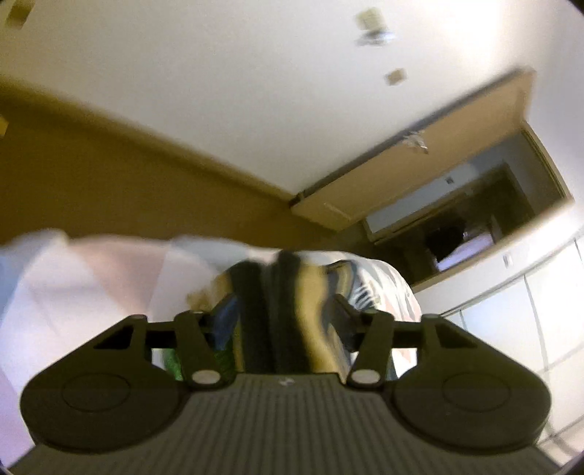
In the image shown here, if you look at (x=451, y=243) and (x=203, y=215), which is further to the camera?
(x=451, y=243)

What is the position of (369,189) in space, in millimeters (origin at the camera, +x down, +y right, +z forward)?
(-321, 588, 1867)

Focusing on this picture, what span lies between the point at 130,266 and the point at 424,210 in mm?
3495

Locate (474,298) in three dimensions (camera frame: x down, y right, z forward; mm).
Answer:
(518, 1501, 1763)

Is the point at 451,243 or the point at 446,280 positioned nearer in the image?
the point at 446,280

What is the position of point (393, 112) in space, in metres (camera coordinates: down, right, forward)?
(-0.678, 0.594, 1.335)

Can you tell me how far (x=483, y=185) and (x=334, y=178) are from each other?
253.4cm

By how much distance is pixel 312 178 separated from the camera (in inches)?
66.11

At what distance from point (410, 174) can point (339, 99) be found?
3.239 feet

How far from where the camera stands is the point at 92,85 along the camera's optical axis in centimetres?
64.9

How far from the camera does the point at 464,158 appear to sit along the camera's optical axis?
1.844 m

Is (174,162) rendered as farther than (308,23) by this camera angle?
Yes

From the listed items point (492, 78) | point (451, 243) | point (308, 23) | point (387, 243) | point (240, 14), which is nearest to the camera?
point (240, 14)

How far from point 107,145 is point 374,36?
1.140 m

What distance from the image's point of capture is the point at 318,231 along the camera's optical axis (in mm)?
2044

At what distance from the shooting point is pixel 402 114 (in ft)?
4.494

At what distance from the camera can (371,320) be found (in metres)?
0.096

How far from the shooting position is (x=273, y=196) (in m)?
1.728

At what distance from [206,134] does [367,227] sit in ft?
9.059

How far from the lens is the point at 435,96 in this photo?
4.199ft

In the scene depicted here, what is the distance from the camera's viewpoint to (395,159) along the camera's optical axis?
163.2 centimetres

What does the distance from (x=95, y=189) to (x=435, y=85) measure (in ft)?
5.535

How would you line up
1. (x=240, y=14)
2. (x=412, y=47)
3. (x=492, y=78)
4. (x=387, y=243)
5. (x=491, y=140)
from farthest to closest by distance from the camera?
1. (x=387, y=243)
2. (x=491, y=140)
3. (x=492, y=78)
4. (x=412, y=47)
5. (x=240, y=14)
